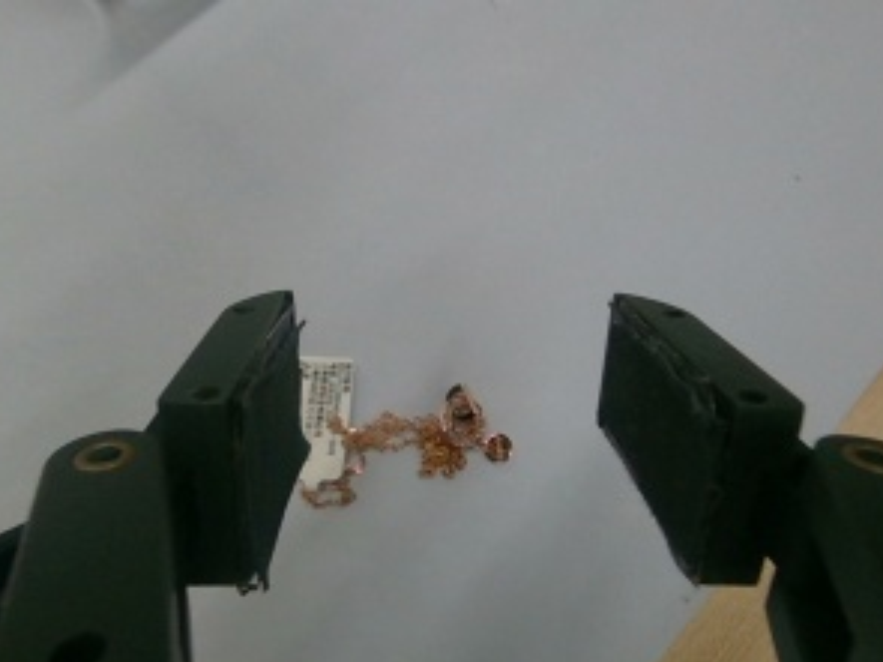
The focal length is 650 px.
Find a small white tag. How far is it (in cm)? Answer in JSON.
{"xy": [327, 372], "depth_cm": 16.4}
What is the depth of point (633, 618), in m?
0.152
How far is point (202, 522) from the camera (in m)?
0.080
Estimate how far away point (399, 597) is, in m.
0.150
